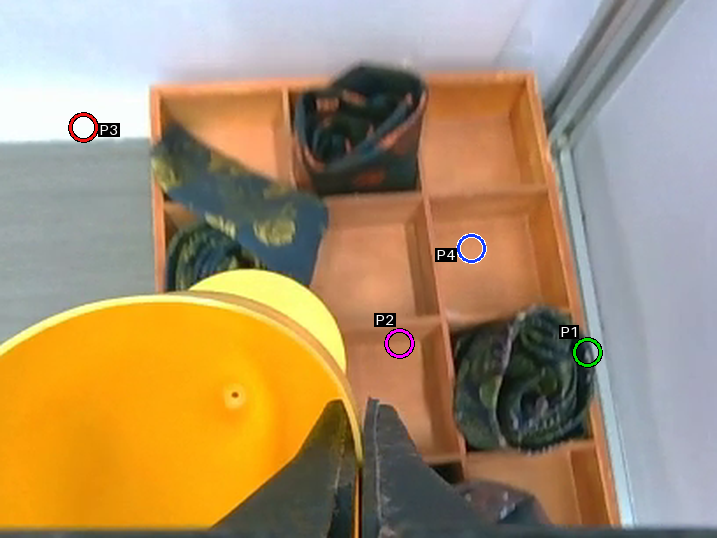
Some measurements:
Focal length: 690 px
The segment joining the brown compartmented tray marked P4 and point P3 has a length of 289 millimeters.
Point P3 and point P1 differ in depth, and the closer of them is point P1.
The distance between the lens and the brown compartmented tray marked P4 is 489 millimeters.
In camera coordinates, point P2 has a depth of 463 millimeters.
